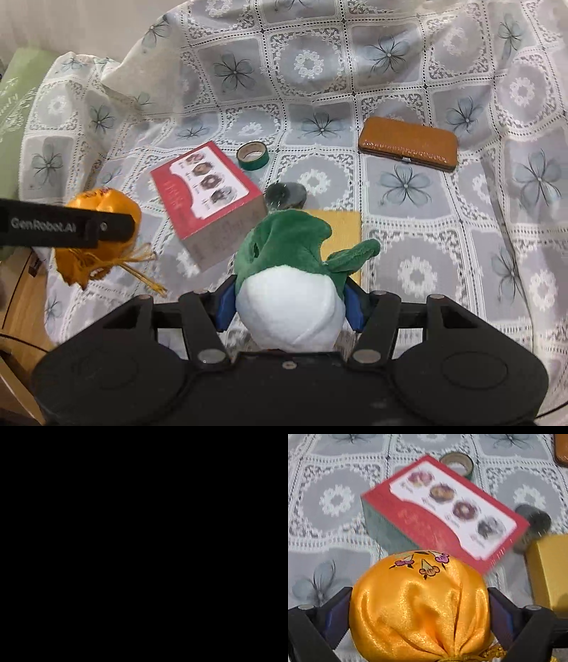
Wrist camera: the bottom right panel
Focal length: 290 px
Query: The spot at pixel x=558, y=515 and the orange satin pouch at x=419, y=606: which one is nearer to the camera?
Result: orange satin pouch at x=419, y=606
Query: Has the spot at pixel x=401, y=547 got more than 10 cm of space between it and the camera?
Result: yep
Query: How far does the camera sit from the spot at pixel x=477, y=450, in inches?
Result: 16.2
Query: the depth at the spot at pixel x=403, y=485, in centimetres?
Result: 29.2
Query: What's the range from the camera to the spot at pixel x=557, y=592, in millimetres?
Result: 264
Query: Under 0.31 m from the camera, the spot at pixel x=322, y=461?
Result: nope
